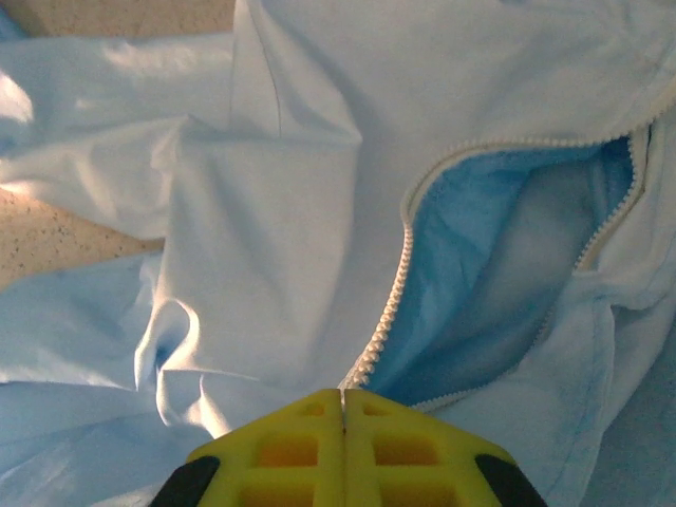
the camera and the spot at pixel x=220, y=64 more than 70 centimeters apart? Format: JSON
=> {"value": false}
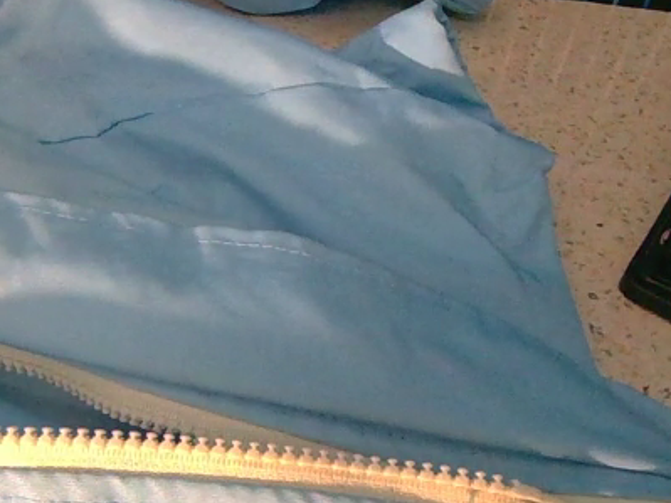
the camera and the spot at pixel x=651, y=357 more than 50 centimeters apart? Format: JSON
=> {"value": false}
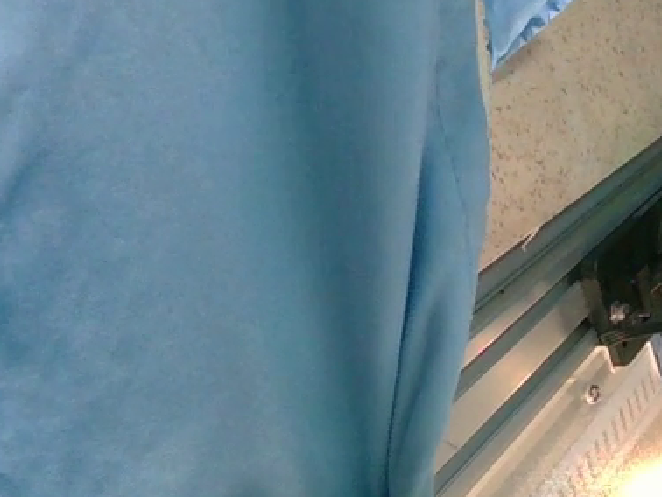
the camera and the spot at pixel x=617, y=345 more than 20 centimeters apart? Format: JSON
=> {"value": true}
